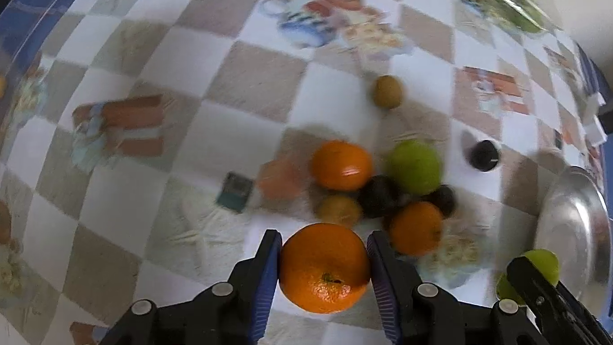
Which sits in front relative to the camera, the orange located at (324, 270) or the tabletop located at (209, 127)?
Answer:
The orange
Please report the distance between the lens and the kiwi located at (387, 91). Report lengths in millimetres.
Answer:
About 201 millimetres
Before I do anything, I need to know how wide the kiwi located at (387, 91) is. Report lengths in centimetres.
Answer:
About 2.7 centimetres
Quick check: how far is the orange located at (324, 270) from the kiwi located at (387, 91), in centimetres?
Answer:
About 14.8 centimetres
